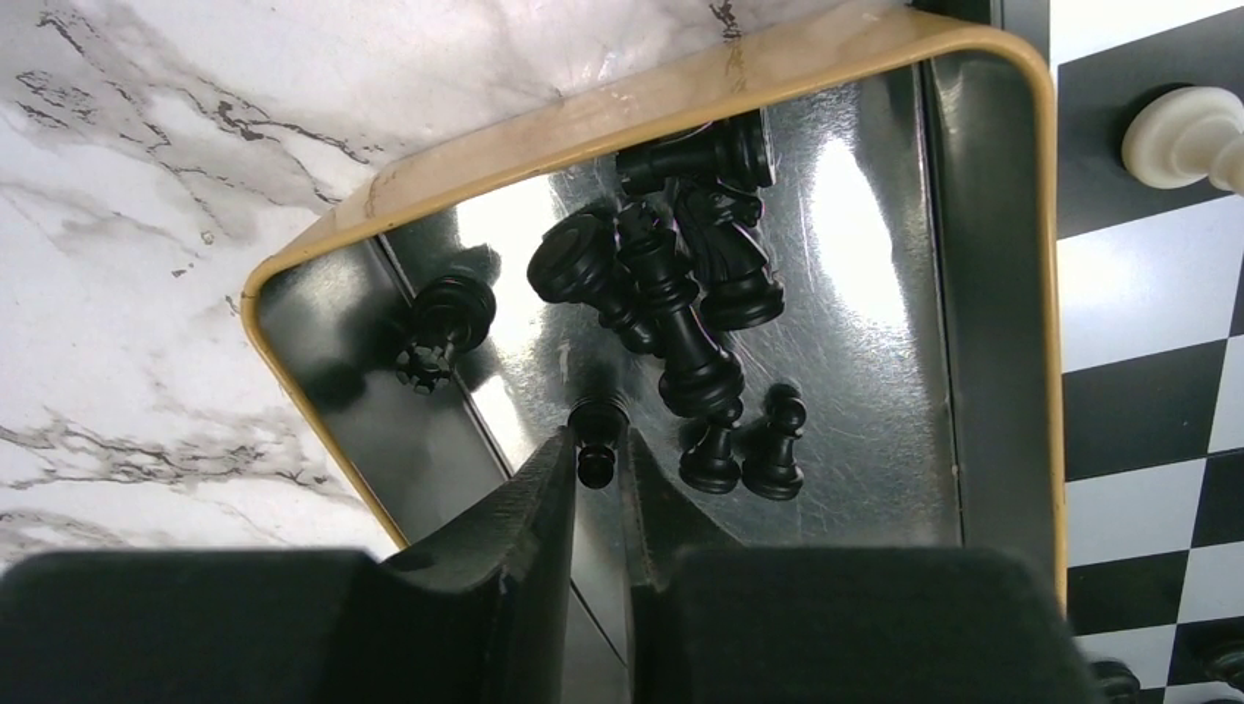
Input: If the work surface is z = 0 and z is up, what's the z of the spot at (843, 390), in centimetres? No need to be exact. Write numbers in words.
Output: zero centimetres
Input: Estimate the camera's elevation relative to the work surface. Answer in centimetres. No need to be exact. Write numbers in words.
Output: thirteen centimetres
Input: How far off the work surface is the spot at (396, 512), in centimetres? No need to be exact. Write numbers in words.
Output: five centimetres
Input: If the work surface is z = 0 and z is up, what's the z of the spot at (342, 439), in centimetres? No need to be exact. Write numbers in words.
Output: five centimetres
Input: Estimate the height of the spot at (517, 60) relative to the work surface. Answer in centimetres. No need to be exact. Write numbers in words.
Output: zero centimetres
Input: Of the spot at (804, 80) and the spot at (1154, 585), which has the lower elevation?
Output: the spot at (1154, 585)
